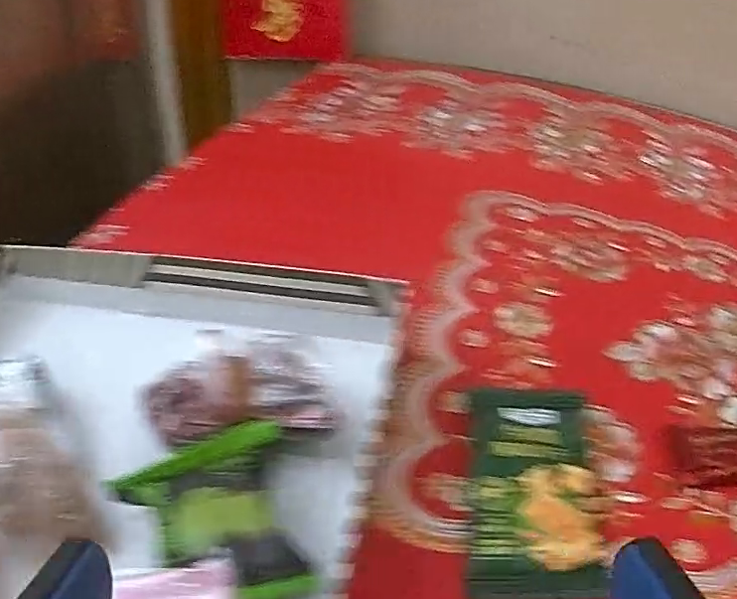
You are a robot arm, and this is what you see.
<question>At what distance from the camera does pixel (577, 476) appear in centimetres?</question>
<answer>approximately 21.4 centimeters</answer>
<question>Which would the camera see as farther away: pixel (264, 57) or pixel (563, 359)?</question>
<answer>pixel (264, 57)</answer>
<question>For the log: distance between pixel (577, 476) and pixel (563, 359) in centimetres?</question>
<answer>approximately 7.9 centimeters</answer>
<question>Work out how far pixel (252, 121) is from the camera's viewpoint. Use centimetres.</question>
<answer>approximately 51.5 centimeters</answer>
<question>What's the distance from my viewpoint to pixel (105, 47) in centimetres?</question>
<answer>approximately 60.6 centimeters</answer>
